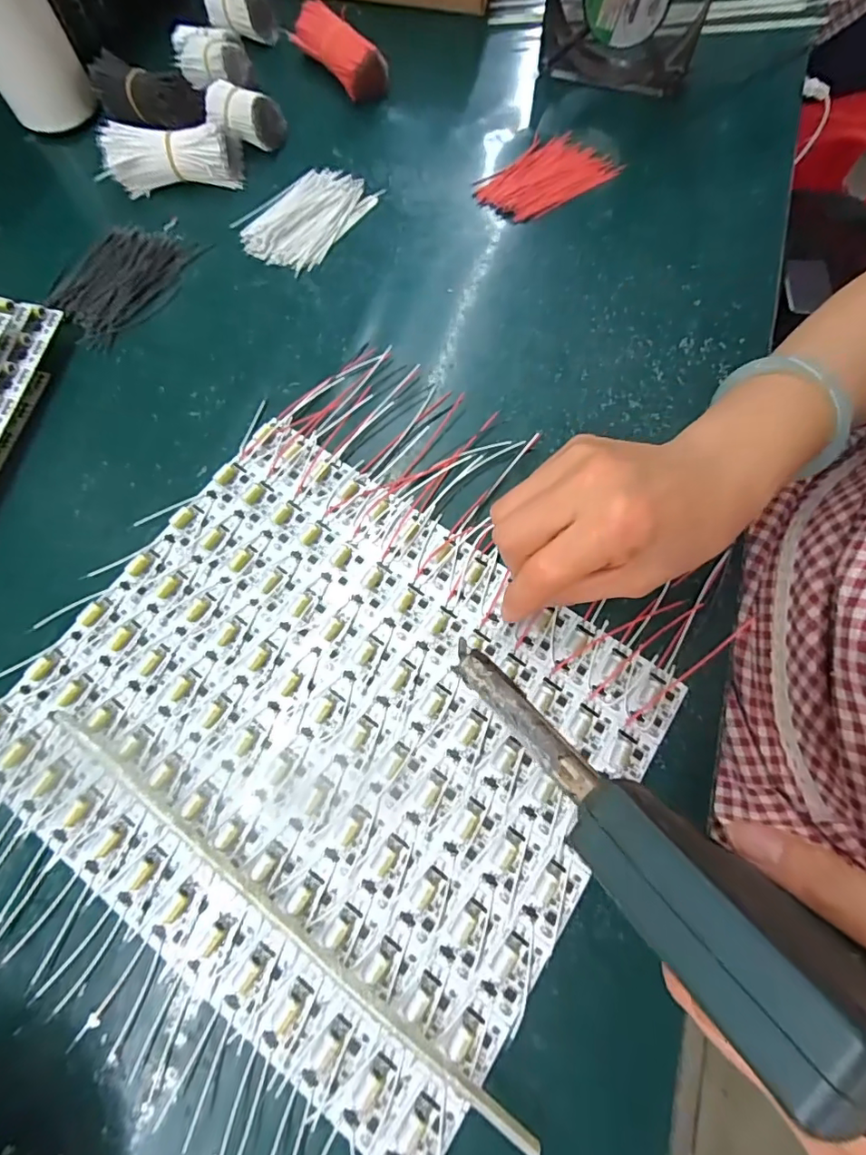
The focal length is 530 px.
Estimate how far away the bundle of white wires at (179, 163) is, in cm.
39.6
